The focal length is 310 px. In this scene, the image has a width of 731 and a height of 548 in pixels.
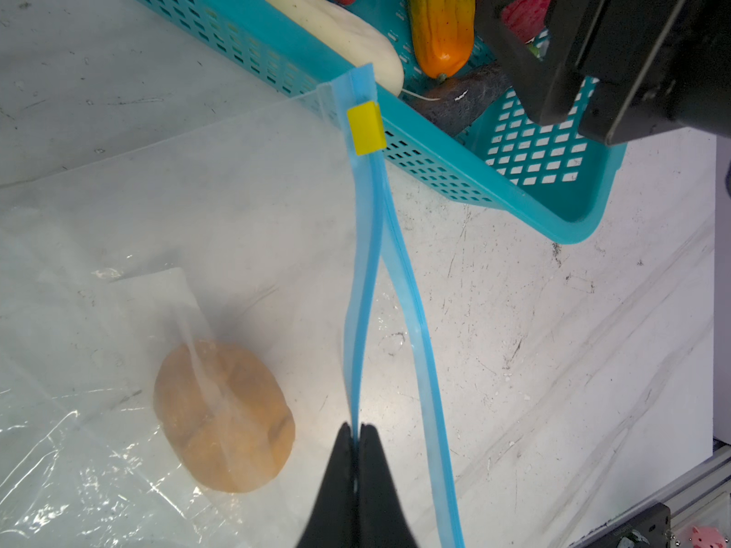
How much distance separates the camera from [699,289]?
46.3cm

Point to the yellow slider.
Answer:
(366, 128)

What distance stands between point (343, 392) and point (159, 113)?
0.729 feet

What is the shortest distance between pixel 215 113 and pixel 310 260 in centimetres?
11.1

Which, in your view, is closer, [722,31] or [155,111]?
[722,31]

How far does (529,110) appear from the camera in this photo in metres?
0.145

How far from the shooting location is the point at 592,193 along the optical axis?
0.200 m

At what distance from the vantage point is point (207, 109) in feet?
0.657

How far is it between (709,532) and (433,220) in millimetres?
643

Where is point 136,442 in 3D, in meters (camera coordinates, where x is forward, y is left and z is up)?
(0.194, 0.145, -0.100)

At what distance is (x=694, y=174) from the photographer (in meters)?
0.443

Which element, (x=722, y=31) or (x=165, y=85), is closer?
(x=722, y=31)

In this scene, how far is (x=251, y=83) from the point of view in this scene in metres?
0.210

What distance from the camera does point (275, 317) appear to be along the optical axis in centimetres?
22.4

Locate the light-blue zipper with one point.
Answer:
(362, 284)

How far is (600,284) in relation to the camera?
1.220ft

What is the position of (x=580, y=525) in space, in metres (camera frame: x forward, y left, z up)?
(0.377, -0.257, -0.280)

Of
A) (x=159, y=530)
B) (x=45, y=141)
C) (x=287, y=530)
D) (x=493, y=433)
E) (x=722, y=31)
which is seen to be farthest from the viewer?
(x=493, y=433)

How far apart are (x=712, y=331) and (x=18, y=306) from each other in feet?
2.612
